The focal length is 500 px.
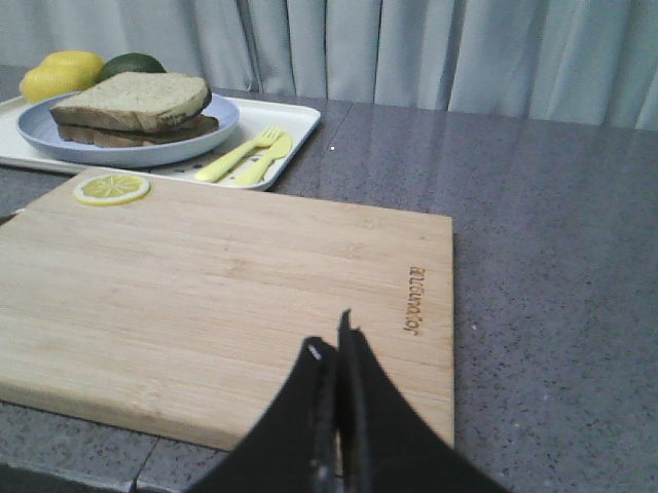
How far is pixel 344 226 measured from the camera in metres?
0.40

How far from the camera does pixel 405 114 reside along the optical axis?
28.28 inches

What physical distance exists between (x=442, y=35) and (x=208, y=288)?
526 millimetres

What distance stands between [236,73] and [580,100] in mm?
494

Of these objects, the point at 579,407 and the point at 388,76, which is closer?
the point at 579,407

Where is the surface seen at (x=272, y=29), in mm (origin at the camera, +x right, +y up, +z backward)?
(-75, 293, -726)

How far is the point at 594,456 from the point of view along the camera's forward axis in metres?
0.25

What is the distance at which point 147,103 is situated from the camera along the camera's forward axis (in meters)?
0.50

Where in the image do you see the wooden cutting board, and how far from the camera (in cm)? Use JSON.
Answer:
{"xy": [206, 278], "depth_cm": 32.7}

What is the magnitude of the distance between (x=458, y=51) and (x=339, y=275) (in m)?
0.49

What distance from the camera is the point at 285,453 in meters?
0.07

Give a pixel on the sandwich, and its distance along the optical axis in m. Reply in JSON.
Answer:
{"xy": [134, 102], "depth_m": 0.508}

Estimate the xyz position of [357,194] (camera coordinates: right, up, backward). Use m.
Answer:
(0.030, 0.038, -0.485)

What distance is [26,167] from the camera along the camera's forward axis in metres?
0.50

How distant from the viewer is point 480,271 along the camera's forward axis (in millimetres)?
379

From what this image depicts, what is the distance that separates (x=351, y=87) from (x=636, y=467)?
61.8cm

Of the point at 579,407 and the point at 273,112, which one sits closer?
the point at 579,407

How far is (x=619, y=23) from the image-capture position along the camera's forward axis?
63.4 cm

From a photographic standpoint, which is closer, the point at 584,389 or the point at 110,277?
the point at 584,389
